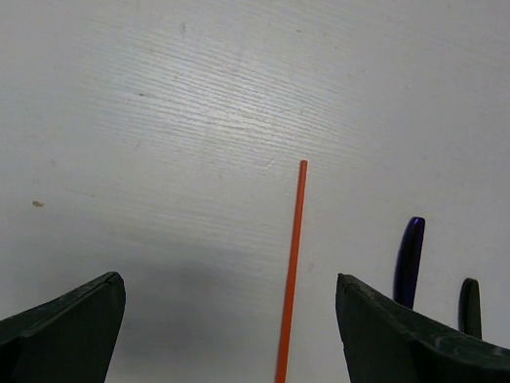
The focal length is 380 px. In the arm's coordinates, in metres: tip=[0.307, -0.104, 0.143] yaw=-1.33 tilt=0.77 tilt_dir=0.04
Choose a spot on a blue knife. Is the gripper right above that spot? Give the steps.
Blue knife: at (408, 258)
Where the gripper would land: (202, 238)
Gap right in the picture ≈ 0.161 m
Gap up in the picture ≈ -0.020 m
Picture right, in the arm's axes = (cos(yaw), sin(yaw)) = (cos(-1.33), sin(-1.33)) = (0.238, -0.971)
Picture up, in the arm's axes = (-sin(yaw), cos(yaw)) = (0.971, 0.238)
Move = gap right × picture right + gap up × picture up = 0.161 × (0.238, -0.971) + (-0.020) × (0.971, 0.238) = (0.019, -0.161) m
Target = tip + move = (0.307, -0.104) + (0.019, -0.161) = (0.326, -0.265) m
Length of the move = √(0.019² + (-0.161)²) = 0.162 m
Lined up (within 0.02 m)? 0.162 ≥ 0.02, so no
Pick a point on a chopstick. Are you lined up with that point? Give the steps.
Chopstick: at (291, 278)
Where the gripper would land: (202, 238)
Gap right in the picture ≈ 0.066 m
Gap up in the picture ≈ -0.033 m
Picture right, in the arm's axes = (cos(yaw), sin(yaw)) = (cos(-1.33), sin(-1.33)) = (0.238, -0.971)
Picture up, in the arm's axes = (-sin(yaw), cos(yaw)) = (0.971, 0.238)
Move = gap right × picture right + gap up × picture up = 0.066 × (0.238, -0.971) + (-0.033) × (0.971, 0.238) = (-0.016, -0.072) m
Target = tip + move = (0.307, -0.104) + (-0.016, -0.072) = (0.291, -0.176) m
Length of the move = √((-0.016)² + (-0.072)²) = 0.074 m
Lined up (within 0.02 m)? 0.074 ≥ 0.02, so no
